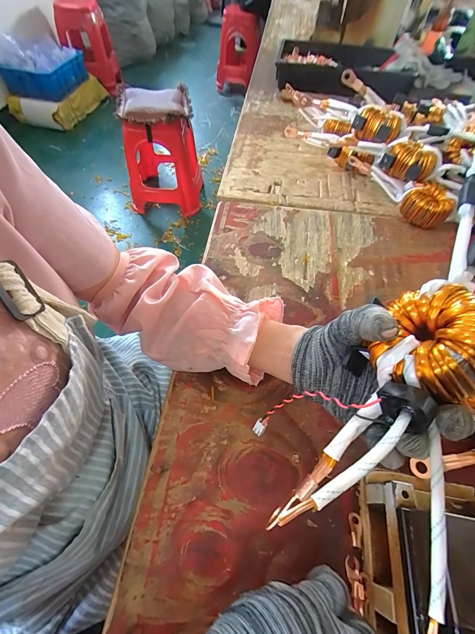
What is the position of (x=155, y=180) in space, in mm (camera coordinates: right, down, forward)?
(-552, -916, 1888)

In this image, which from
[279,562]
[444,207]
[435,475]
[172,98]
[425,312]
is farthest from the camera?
[172,98]

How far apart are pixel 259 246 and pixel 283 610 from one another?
1.290 feet

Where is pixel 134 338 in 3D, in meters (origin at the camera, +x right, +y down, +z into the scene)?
(-0.167, 0.035, 0.458)

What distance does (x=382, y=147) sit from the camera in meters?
0.478

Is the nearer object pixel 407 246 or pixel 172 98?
pixel 407 246

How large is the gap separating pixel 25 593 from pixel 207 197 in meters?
1.832

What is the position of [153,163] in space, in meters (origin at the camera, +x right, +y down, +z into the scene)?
(-0.528, -0.964, 1.772)

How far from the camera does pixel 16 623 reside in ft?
0.967

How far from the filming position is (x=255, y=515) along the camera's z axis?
250mm

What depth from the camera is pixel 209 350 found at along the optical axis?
0.950ft

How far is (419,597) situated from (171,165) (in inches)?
88.11

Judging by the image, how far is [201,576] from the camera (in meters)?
0.225

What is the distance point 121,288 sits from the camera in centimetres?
28.4

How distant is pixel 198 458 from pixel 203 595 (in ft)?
0.319

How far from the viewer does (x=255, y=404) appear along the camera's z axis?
304 mm

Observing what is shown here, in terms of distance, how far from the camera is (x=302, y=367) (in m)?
0.248

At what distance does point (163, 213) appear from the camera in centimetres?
169.9

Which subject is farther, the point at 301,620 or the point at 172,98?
the point at 172,98

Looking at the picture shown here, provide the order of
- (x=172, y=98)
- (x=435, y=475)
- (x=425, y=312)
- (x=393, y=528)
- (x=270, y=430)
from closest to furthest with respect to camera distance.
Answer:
1. (x=435, y=475)
2. (x=425, y=312)
3. (x=393, y=528)
4. (x=270, y=430)
5. (x=172, y=98)

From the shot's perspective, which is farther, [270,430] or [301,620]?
[270,430]

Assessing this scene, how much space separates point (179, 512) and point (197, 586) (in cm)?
5.2

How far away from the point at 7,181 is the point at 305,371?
25.9 centimetres
